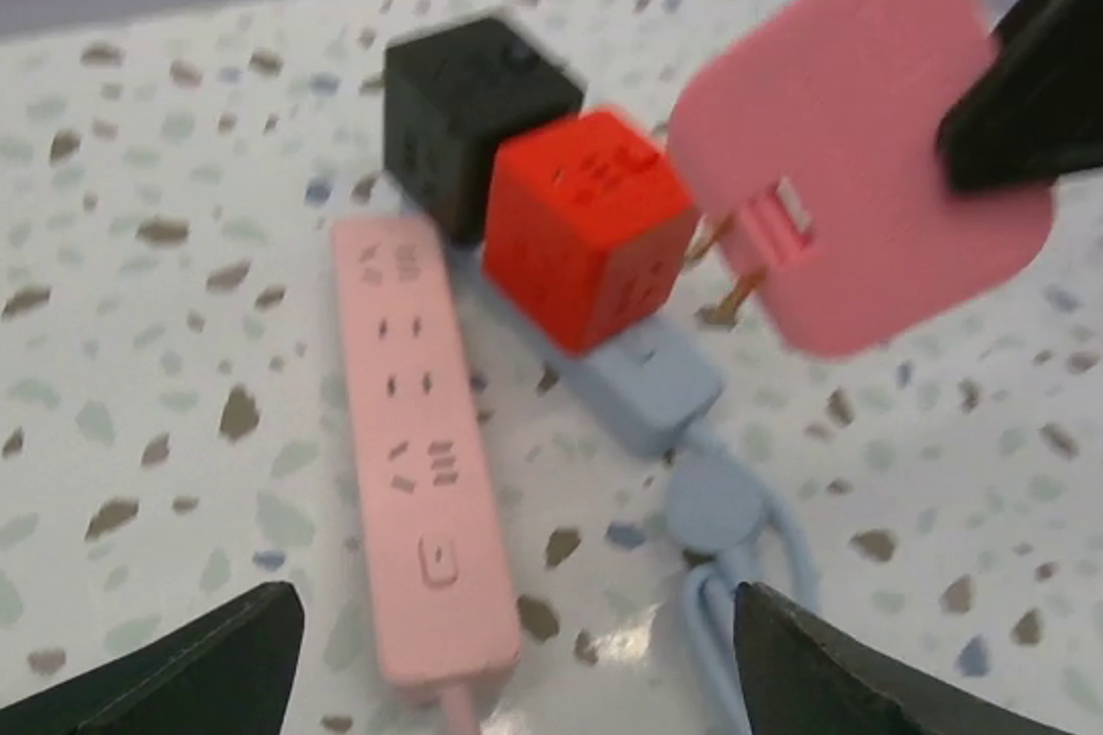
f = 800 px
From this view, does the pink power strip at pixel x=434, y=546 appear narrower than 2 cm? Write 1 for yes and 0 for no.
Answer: 0
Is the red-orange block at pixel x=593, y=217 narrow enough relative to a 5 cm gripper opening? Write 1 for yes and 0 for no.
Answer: 0
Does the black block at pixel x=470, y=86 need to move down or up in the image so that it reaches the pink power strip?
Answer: down
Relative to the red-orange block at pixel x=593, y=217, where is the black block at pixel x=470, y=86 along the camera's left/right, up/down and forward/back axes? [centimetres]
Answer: left by 4.5 cm; up by 5.8 cm; forward by 2.6 cm
